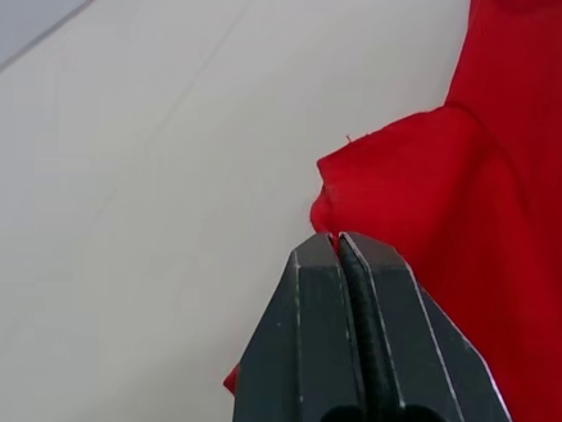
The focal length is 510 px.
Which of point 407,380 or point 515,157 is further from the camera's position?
point 515,157

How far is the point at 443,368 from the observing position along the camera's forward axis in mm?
61

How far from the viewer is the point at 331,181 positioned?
0.133 meters

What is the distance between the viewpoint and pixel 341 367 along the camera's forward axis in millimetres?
60

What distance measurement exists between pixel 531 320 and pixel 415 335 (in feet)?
0.187

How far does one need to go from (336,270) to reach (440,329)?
0.016 metres

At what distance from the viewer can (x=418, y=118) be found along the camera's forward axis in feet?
0.501

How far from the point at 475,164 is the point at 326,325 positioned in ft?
0.311

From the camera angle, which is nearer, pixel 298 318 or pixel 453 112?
pixel 298 318

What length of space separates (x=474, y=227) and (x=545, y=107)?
60 mm

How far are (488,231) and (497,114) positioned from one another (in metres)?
0.050

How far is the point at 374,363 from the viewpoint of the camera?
0.208 ft

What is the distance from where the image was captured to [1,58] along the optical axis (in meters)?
0.409

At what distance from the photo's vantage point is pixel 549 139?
15.1 centimetres

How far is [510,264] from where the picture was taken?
119 millimetres

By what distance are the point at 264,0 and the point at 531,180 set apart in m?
0.237

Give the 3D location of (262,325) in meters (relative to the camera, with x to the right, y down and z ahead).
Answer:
(-0.003, 0.015, 0.069)

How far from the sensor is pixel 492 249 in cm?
12.3

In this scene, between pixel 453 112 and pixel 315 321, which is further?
pixel 453 112

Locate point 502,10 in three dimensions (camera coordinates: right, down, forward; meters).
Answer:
(0.086, -0.077, 0.193)

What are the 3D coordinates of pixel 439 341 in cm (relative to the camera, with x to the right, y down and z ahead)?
(2.0, 1.7, 6.4)
